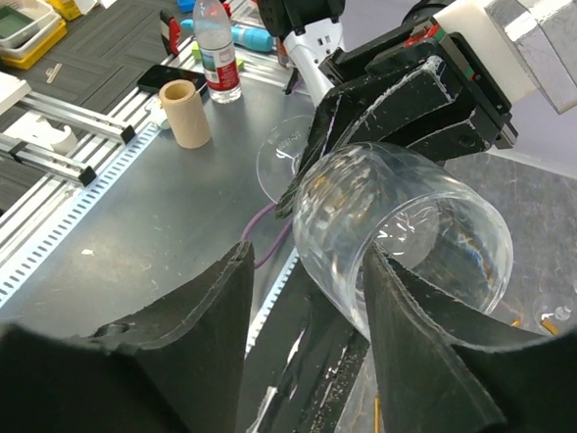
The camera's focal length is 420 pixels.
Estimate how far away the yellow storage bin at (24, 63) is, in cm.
228.8
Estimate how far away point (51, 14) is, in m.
2.31
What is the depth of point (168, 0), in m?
2.58
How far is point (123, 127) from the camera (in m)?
0.76
